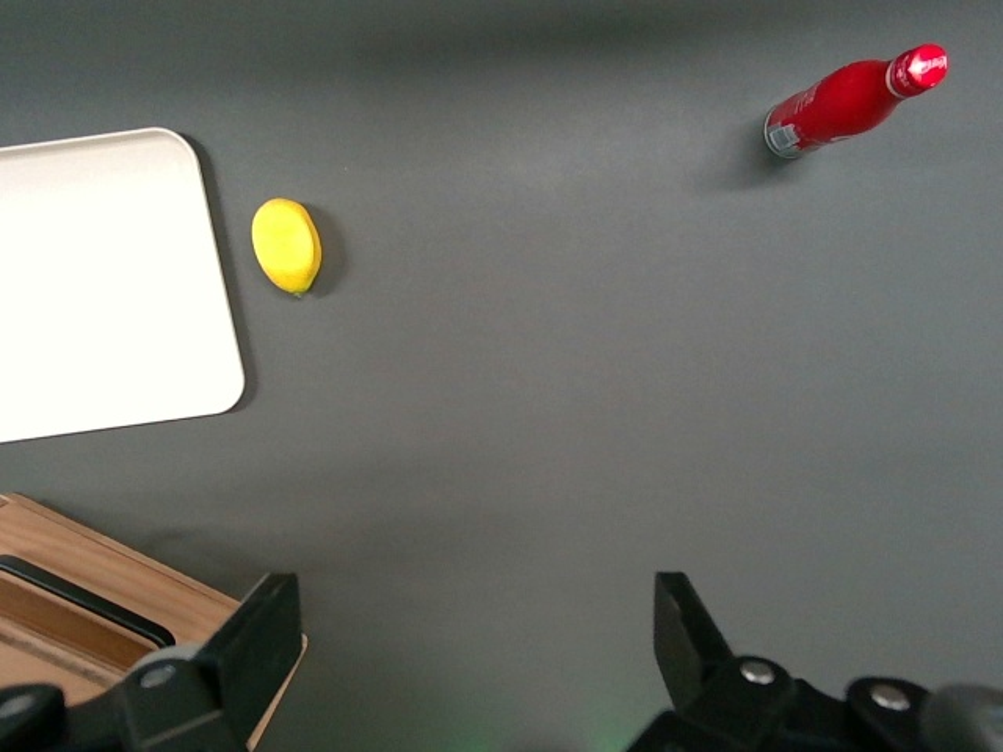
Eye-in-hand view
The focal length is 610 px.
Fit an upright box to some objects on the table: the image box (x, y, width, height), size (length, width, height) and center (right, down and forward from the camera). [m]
1. red bottle: [765, 44, 183, 114]; [0.045, 0.045, 0.185]; [0.260, -0.209, 0.473] m

